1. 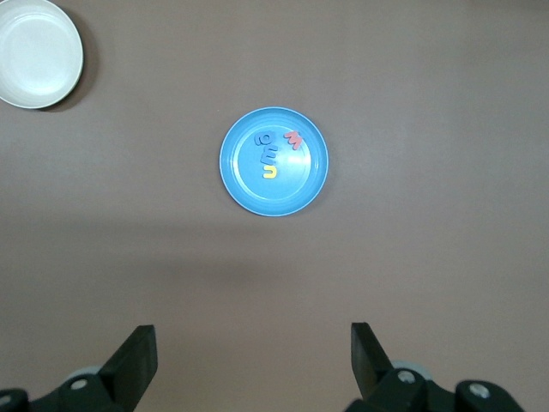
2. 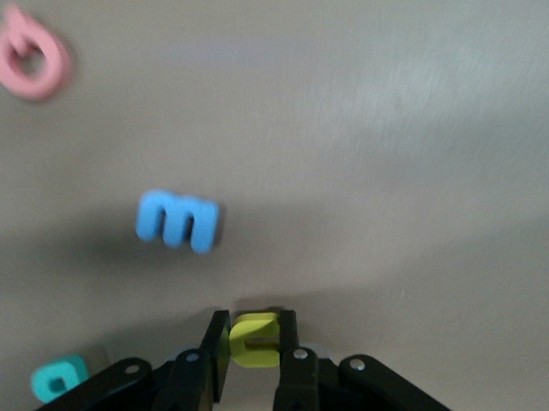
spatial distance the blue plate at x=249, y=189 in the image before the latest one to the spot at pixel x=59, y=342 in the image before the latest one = 49 centimetres
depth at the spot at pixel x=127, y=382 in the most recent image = 10 centimetres
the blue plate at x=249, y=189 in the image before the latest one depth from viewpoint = 62 centimetres
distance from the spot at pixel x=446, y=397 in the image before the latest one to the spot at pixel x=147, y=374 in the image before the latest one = 11 centimetres
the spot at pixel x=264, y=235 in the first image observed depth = 63 centimetres
